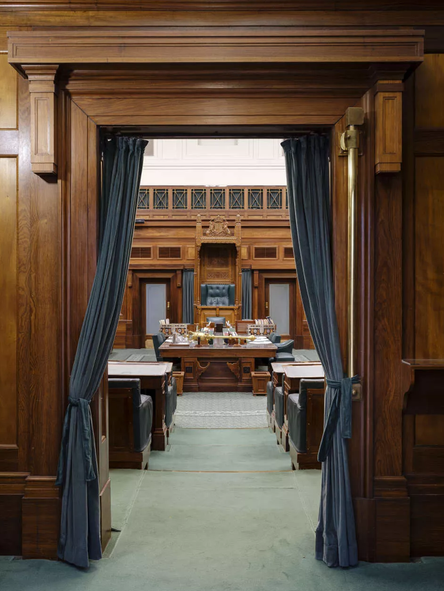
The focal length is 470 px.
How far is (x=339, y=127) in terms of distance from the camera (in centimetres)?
255

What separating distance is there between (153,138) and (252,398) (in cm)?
493

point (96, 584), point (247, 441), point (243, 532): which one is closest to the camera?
point (96, 584)

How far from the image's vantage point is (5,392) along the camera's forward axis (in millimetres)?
2586

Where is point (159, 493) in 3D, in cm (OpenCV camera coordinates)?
(-45, 143, 337)

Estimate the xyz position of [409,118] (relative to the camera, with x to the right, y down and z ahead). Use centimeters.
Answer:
(102, -97, 255)

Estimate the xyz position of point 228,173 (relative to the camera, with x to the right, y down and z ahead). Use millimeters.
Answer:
(175, -3403, 12897)

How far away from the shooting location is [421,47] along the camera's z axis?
2.37 meters

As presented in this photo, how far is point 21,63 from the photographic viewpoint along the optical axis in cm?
238

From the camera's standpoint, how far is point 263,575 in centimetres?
239

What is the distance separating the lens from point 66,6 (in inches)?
96.6

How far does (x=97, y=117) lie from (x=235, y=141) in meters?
11.1

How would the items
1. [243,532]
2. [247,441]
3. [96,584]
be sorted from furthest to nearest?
[247,441] → [243,532] → [96,584]

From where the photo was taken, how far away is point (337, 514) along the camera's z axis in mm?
2486

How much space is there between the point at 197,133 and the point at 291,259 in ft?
29.6

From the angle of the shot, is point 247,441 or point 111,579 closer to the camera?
point 111,579

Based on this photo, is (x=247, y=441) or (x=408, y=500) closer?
(x=408, y=500)

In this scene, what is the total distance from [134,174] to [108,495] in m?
1.89

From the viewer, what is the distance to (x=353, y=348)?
8.31 ft

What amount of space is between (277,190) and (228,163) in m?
1.98

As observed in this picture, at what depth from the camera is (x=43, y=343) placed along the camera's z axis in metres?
2.55

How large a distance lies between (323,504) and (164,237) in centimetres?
957
